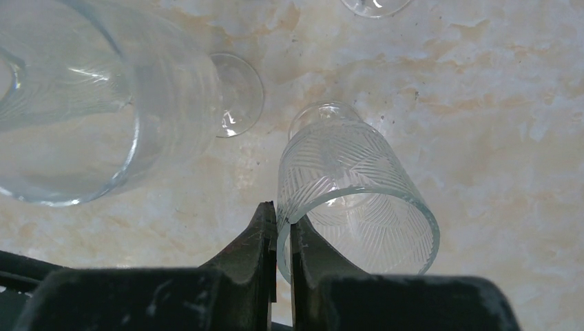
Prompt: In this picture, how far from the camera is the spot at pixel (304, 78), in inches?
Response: 10 inches.

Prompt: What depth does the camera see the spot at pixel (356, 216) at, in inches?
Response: 6 inches.

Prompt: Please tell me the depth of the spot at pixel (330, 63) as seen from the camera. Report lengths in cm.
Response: 24 centimetres.

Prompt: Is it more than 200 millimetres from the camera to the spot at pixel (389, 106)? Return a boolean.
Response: True

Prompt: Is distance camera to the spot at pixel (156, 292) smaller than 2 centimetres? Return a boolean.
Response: False

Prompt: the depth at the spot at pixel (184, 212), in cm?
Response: 28 centimetres.

